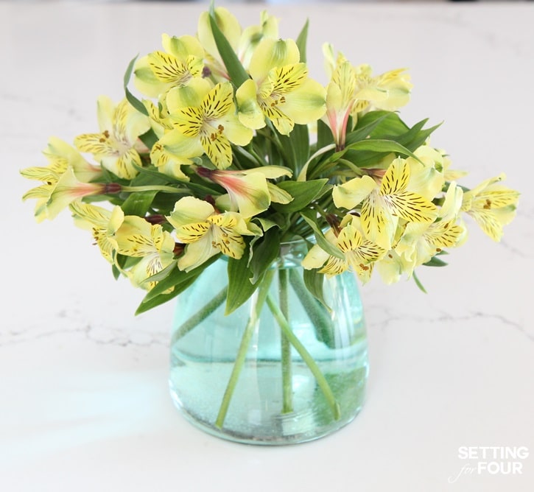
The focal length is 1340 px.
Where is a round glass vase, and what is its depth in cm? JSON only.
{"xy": [269, 355], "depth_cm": 82.2}
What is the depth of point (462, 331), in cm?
98.1
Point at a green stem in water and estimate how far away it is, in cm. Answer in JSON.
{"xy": [243, 347], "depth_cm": 81.5}
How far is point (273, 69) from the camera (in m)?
0.712
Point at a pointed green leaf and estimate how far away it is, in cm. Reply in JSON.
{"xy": [227, 52], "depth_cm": 76.5}
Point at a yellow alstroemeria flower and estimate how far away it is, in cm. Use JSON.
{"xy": [339, 94], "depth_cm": 74.9}
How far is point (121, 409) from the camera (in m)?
0.890
